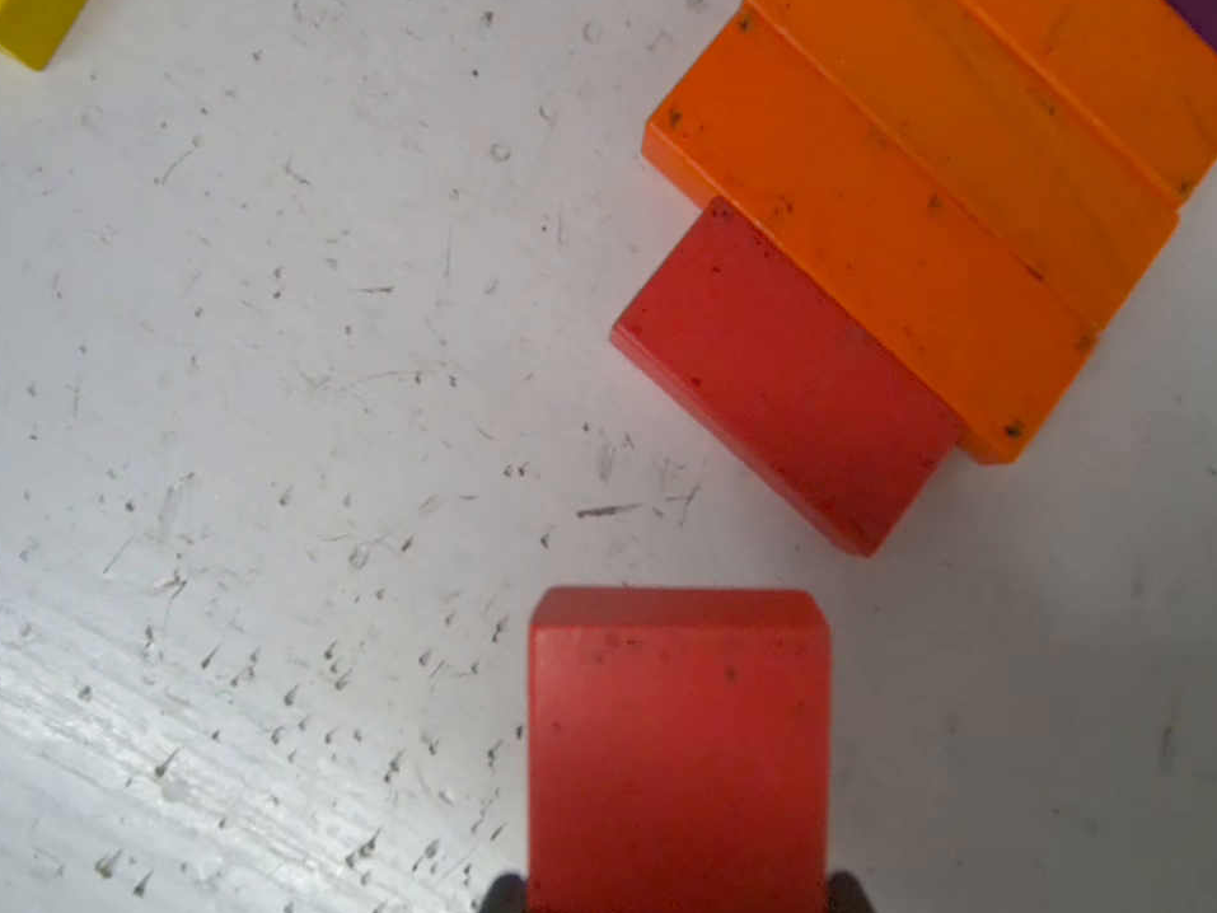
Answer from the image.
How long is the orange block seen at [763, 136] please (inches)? Estimated 3.5 in.
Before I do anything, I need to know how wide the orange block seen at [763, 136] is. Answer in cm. Just about 2.9 cm.
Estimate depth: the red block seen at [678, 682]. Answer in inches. Somewhere near 3.2 in.
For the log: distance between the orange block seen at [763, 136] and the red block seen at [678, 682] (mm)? Around 105 mm, point to point.
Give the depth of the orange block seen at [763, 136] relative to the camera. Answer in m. About 0.156 m.
